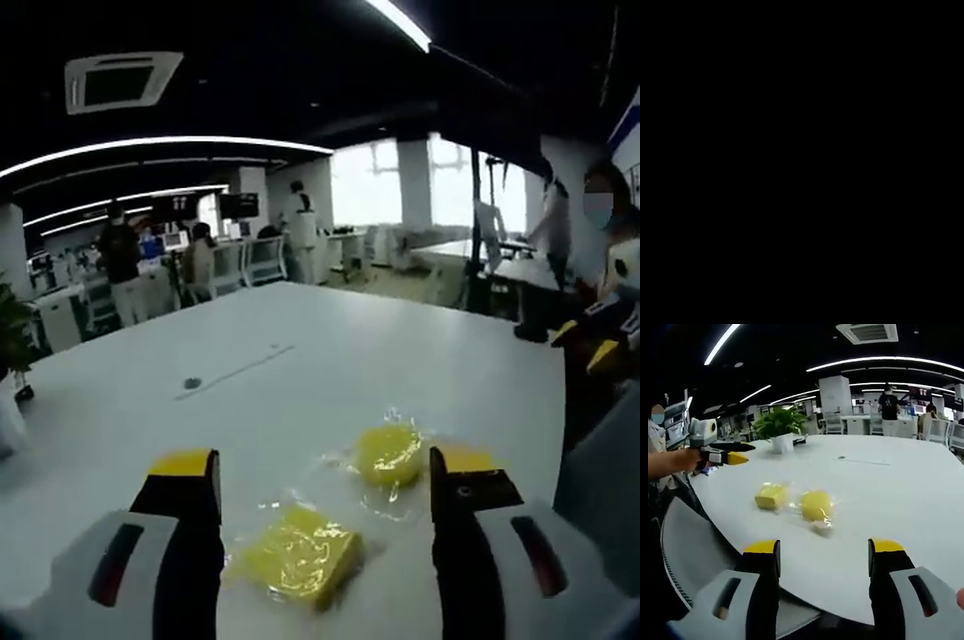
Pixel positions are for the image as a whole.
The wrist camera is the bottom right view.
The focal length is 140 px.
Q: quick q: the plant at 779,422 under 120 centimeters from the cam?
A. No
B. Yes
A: B.
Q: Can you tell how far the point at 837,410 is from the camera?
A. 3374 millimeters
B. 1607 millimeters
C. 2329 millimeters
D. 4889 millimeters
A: D.
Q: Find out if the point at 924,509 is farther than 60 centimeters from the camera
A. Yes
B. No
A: B.
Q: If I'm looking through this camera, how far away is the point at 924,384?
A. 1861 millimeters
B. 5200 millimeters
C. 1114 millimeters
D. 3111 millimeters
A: D.
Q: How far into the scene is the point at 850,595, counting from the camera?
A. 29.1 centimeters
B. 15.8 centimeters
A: B.
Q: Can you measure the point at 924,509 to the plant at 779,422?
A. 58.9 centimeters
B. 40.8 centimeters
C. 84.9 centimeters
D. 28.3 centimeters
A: C.
